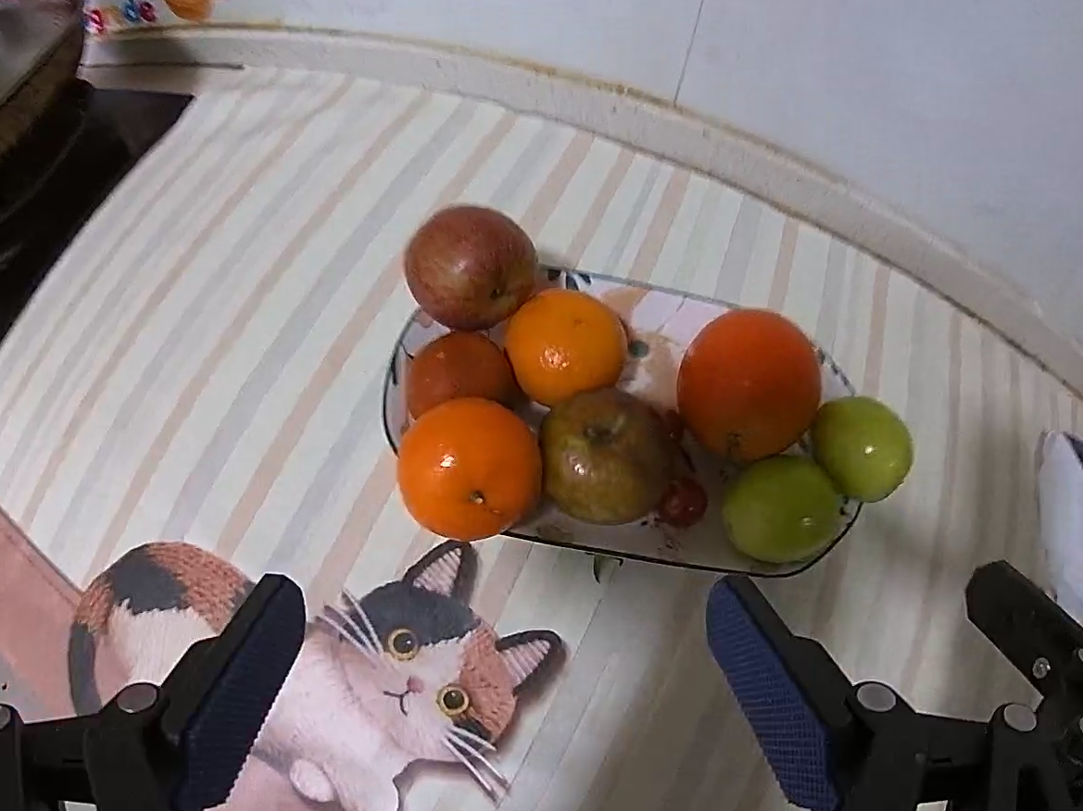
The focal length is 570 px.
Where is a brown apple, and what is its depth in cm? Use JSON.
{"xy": [470, 263], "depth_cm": 25.7}
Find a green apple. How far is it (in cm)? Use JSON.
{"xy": [861, 442], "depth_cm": 23.9}
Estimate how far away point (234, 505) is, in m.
0.30
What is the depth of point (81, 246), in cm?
37.2
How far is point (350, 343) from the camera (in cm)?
33.5
